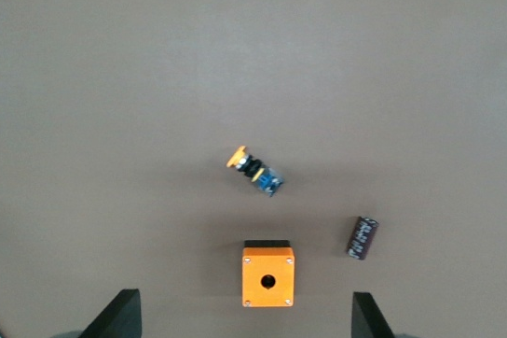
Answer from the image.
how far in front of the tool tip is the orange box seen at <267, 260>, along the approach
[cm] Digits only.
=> 33.3
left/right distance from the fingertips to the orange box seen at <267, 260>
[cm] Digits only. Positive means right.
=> 0.6
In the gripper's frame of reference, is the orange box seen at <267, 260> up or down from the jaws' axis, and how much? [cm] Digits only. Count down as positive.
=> 10.8
